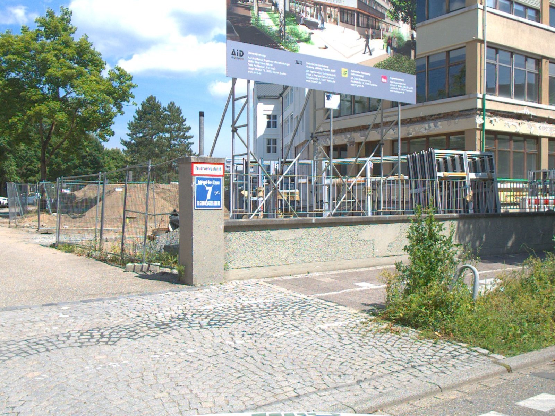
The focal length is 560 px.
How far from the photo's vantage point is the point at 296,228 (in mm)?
10120

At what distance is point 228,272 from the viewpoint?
9.29m

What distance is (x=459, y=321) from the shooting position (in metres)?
6.53

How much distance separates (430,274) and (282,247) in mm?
3243

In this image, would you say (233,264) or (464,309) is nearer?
(464,309)

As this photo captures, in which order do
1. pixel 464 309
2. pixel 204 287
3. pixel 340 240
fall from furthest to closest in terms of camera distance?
1. pixel 340 240
2. pixel 204 287
3. pixel 464 309

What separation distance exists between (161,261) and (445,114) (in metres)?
22.2

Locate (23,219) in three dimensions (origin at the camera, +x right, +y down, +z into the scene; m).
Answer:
(-14.16, 0.64, 30.87)

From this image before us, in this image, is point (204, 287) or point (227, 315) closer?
point (227, 315)

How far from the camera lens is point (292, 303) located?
778 centimetres

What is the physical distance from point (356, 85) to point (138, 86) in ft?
82.8

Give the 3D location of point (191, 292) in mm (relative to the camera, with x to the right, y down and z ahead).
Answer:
(-1283, 1193, 8300)

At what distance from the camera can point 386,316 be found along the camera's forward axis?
7201 mm

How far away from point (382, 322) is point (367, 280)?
282 centimetres

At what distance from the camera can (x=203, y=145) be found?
29.6ft

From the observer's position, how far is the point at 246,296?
8.07 metres

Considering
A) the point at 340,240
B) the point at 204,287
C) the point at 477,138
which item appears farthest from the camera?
the point at 477,138

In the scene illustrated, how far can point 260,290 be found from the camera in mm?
8611

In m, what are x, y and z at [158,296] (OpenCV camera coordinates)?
(-1.71, 1.22, 8.00)

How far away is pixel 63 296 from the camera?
797 cm

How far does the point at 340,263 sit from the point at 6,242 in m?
13.1

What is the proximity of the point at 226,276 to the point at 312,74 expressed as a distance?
4.26 metres
